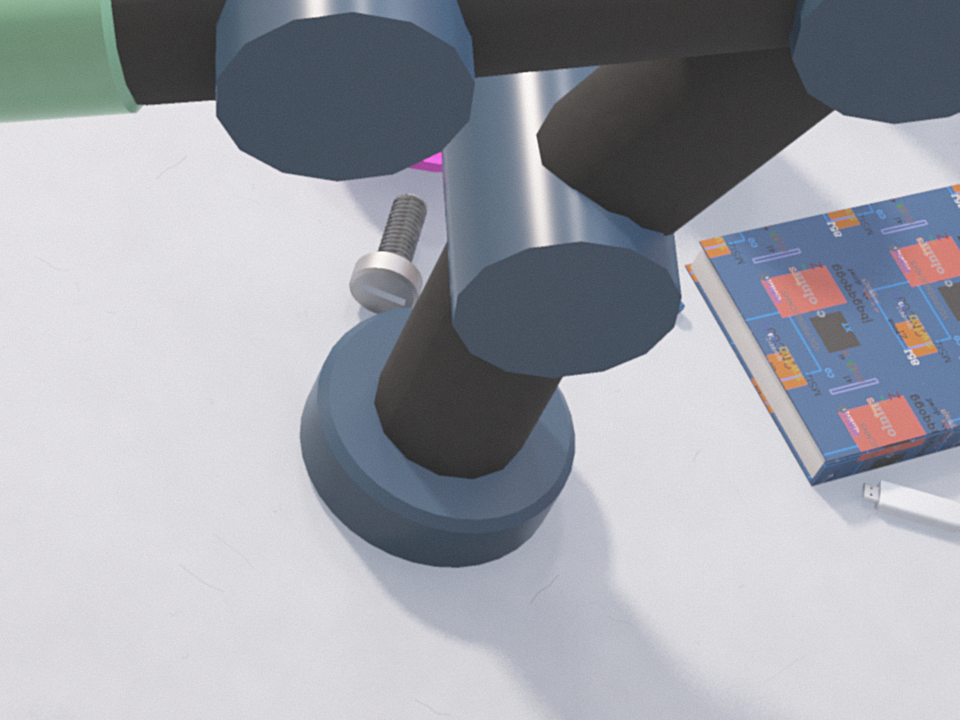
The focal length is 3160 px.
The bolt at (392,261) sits 1.34 m from the camera.
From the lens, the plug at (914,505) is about 1.38 m away.
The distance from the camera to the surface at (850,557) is 1.36 m.
